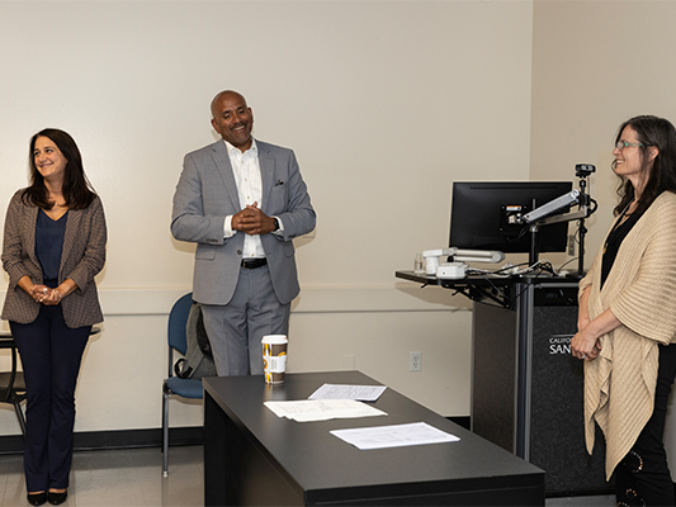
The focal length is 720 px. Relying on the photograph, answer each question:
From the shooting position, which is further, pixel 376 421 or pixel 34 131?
pixel 34 131

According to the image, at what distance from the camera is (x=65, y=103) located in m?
4.10

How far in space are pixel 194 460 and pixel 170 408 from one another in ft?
1.30

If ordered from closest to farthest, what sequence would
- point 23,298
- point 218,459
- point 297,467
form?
1. point 297,467
2. point 218,459
3. point 23,298

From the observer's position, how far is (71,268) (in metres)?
3.27

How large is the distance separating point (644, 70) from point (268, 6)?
7.05 ft

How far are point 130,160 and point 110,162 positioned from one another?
107 mm

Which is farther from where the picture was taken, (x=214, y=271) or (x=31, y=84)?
(x=31, y=84)

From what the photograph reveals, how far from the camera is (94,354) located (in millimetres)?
4156

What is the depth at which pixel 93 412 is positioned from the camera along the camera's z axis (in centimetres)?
416

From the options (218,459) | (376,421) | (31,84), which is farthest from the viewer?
(31,84)

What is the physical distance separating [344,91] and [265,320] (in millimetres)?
1762

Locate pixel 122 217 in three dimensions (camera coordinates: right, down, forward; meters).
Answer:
(-1.25, -0.21, 4.19)

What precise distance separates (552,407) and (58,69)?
3.17 metres

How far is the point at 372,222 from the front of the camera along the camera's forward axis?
449 cm

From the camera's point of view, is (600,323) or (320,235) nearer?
(600,323)

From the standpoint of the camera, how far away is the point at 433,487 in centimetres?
134

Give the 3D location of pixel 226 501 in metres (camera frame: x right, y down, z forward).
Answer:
(-0.37, 0.83, 2.42)

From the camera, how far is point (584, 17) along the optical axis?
4.09 meters

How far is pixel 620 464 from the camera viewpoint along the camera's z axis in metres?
2.81

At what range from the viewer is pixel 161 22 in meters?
4.18

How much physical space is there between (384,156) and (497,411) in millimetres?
1834

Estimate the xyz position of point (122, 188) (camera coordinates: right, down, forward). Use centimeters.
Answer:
(-124, -38, 418)
